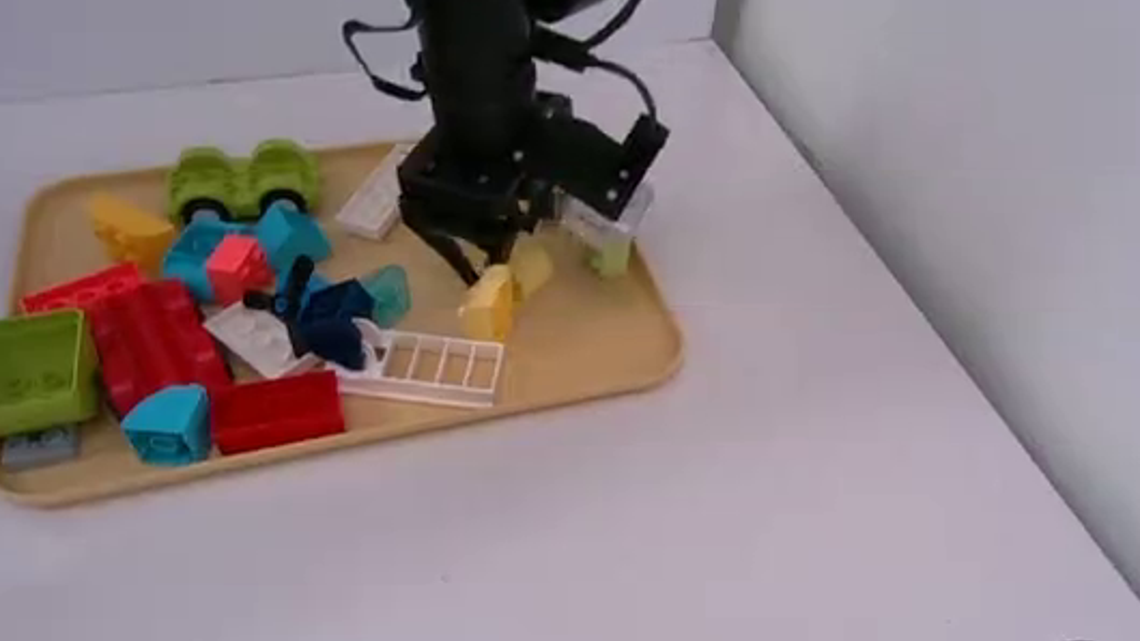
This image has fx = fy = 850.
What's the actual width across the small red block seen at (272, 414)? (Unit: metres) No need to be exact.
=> approximately 0.03 metres
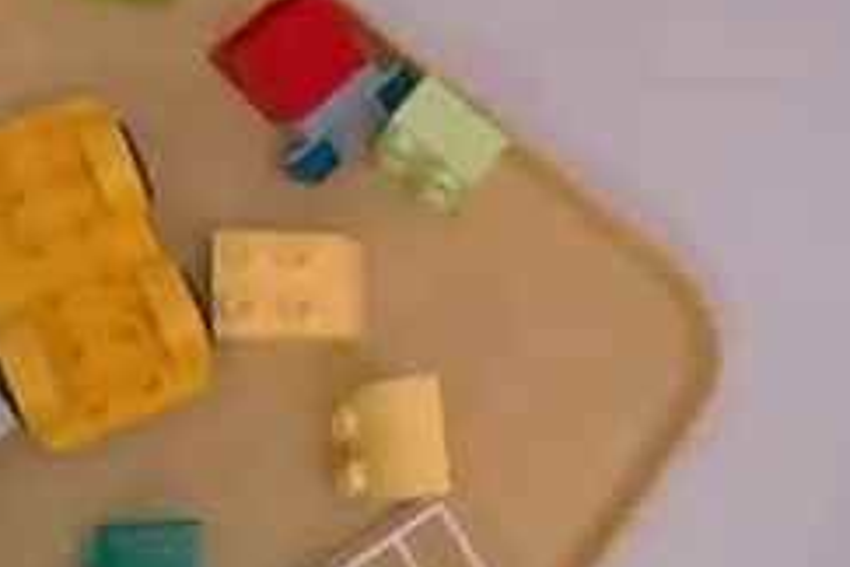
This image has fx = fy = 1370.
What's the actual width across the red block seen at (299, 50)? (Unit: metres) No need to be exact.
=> approximately 0.04 metres
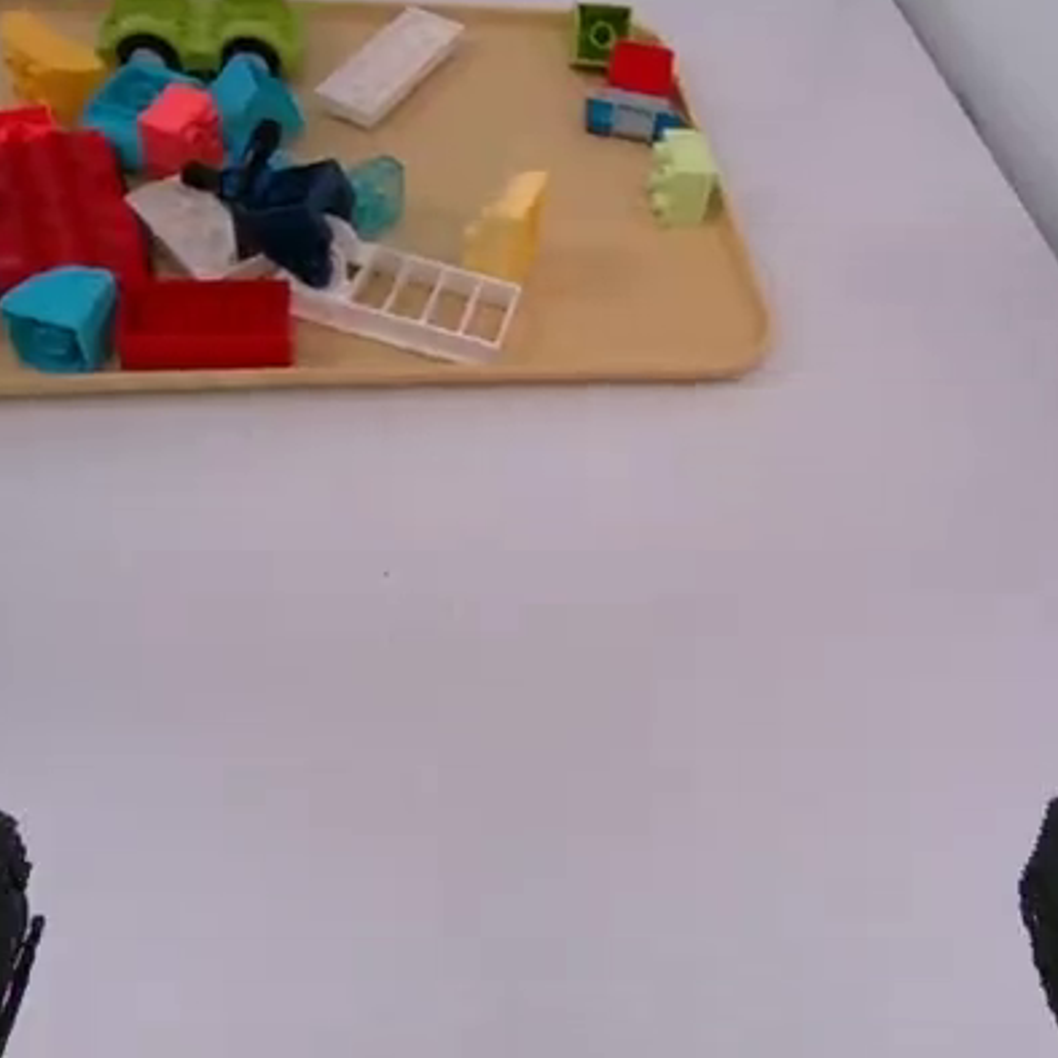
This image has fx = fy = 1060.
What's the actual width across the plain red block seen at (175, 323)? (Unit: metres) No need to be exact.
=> approximately 0.03 metres
